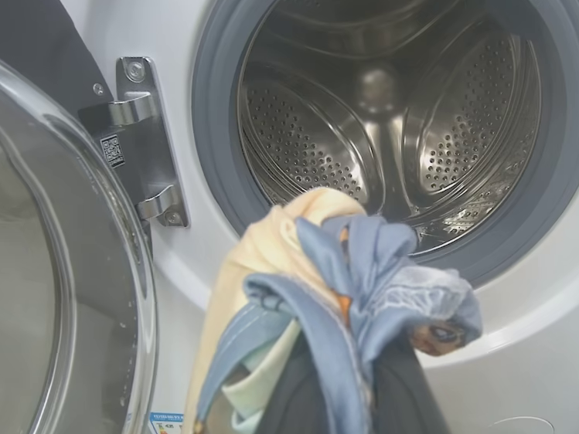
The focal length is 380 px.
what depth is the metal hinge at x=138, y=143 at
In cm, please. 30.6cm
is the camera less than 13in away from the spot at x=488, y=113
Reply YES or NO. NO
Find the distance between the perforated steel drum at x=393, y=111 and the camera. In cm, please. 57.9cm
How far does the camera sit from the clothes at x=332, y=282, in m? 0.086m
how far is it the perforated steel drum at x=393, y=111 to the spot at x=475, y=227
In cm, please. 26.7cm
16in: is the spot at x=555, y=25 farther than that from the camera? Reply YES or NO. NO
